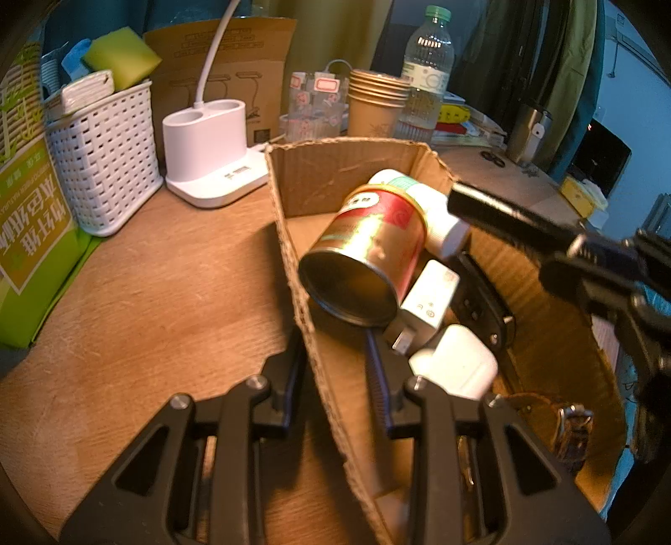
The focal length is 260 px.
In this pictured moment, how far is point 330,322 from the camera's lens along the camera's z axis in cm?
14.5

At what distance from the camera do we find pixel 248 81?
219 mm

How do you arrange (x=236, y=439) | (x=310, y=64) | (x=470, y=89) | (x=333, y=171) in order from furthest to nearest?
(x=470, y=89) > (x=310, y=64) > (x=333, y=171) > (x=236, y=439)

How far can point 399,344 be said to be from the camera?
11.7cm

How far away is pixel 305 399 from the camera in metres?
0.116

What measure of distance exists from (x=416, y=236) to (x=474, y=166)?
35.0 cm

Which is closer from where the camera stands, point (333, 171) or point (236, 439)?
point (236, 439)

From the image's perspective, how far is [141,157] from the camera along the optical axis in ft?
0.554

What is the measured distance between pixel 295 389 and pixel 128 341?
11.4cm

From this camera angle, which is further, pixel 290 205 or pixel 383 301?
pixel 290 205

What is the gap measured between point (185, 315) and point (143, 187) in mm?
149

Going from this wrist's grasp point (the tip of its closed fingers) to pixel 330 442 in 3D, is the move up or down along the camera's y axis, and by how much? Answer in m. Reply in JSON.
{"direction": "down", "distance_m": 0.047}

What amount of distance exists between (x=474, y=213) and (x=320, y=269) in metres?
0.077

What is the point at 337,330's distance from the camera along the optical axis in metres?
0.143

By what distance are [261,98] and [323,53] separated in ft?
0.579

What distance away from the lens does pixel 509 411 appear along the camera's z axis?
0.057 m

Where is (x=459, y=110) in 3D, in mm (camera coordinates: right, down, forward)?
(254, -322, 396)

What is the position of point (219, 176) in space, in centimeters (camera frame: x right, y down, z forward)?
(-10.6, -8.9, 21.4)

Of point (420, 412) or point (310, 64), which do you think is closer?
point (420, 412)

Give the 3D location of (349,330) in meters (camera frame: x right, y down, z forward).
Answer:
(0.010, 0.034, 0.144)

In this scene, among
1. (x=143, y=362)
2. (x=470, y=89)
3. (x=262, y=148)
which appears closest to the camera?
(x=143, y=362)

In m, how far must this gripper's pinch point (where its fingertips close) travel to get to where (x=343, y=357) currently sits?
0.013

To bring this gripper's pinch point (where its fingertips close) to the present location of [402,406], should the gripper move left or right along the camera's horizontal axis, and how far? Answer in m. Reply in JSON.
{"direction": "right", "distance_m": 0.022}

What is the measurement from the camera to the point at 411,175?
0.200 metres

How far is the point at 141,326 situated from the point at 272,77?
0.278 m

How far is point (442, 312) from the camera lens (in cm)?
11.4

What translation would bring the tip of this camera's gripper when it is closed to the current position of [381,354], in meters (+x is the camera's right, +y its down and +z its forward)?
(0.020, -0.001, -0.033)
